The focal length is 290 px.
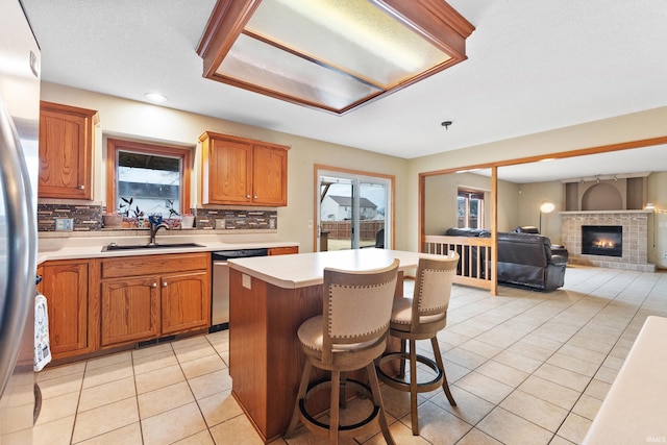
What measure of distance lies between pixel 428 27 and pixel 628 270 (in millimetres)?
8869

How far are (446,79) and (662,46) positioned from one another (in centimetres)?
144

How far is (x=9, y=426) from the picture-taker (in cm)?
75

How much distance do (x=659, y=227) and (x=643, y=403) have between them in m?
9.91

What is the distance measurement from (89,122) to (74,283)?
1.42 meters

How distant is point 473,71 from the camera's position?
2441 millimetres

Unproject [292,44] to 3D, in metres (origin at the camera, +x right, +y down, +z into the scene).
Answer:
(-0.26, -1.15, 1.88)

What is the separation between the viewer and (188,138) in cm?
339

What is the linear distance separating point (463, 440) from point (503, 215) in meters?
8.77

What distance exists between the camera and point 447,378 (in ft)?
7.20

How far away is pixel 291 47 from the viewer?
74.8 inches

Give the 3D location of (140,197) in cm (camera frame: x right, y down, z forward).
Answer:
(-218, -28, 329)

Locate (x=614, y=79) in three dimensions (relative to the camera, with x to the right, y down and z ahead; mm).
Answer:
(2484, -1263, 2578)

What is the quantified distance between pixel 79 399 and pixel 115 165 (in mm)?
2261

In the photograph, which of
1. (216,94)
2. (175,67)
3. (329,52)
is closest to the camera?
(329,52)

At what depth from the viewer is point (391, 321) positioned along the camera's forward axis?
1.71 m

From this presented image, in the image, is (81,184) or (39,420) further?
(81,184)

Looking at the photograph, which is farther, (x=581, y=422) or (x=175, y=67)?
(x=175, y=67)

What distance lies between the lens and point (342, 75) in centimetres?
226

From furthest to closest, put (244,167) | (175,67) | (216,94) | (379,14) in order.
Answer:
(244,167), (216,94), (175,67), (379,14)

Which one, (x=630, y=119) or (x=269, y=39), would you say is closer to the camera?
(x=269, y=39)

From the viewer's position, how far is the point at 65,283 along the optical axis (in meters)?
2.31

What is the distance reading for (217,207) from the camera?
3578 mm
